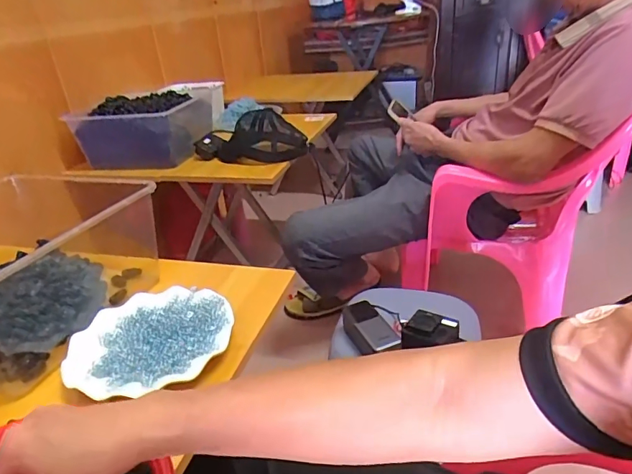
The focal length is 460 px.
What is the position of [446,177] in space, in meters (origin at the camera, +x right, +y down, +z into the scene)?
(0.282, -0.128, 0.989)

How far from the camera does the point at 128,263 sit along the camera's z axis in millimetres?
732

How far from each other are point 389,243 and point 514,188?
30.8 centimetres

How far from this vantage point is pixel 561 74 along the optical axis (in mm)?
914

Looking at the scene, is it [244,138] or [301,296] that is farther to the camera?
[301,296]

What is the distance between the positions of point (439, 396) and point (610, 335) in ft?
0.371

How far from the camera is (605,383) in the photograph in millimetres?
241

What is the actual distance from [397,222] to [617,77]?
19.66 inches

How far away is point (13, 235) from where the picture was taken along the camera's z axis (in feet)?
3.544

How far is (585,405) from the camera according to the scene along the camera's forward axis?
251mm

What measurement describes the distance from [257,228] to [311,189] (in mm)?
602

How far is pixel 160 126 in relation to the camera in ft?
3.506

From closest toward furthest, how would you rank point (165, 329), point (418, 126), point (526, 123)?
1. point (165, 329)
2. point (526, 123)
3. point (418, 126)

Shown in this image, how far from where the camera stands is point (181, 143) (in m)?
1.164

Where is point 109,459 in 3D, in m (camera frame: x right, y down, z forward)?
(-0.138, 0.149, 0.306)

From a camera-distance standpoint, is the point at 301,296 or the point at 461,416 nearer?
the point at 461,416

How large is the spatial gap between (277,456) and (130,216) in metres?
0.551

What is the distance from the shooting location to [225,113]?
1.476 m

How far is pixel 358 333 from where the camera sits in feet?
2.606

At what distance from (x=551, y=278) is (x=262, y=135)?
32.18 inches

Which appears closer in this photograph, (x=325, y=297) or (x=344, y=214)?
(x=344, y=214)

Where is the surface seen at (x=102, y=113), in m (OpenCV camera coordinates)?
(-0.521, -0.300, 1.113)

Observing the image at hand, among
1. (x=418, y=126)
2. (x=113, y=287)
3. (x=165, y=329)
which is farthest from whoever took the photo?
(x=418, y=126)
